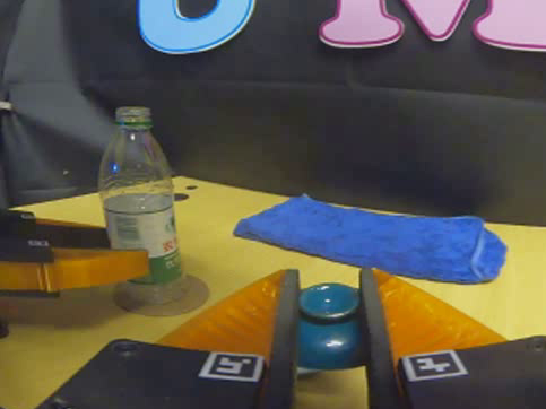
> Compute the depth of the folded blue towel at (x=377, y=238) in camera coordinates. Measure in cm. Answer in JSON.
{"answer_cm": 43.1}
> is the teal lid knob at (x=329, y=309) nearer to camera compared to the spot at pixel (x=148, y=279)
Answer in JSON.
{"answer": true}
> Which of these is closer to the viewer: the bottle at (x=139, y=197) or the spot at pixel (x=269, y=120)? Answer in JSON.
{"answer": "bottle at (x=139, y=197)"}
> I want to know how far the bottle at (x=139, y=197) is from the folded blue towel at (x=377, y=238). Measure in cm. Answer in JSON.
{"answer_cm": 30.3}
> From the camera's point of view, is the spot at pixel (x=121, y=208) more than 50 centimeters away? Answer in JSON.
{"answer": false}
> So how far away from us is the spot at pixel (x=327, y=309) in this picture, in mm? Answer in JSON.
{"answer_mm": 124}
